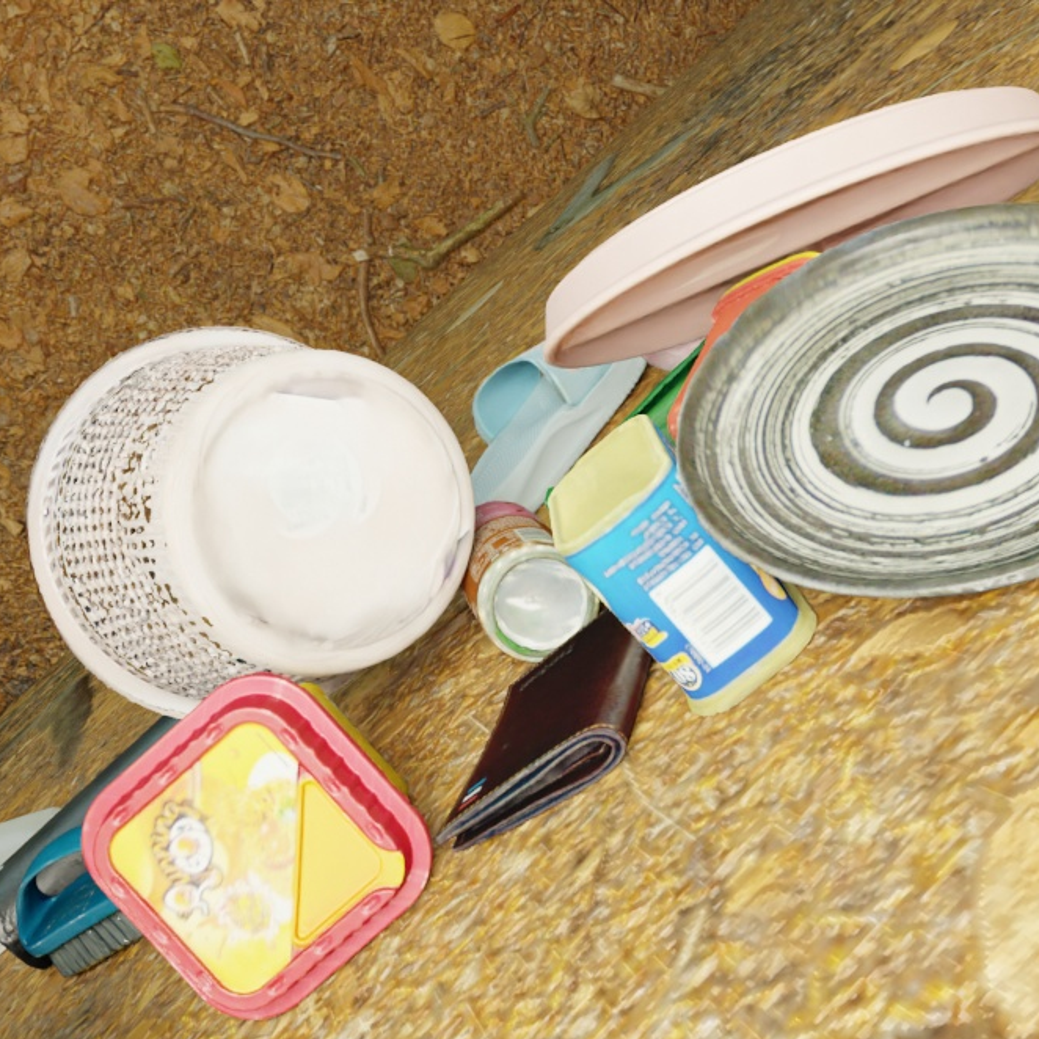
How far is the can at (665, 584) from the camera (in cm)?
54.0
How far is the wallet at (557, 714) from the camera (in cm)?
59.9
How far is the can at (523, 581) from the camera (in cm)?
72.8
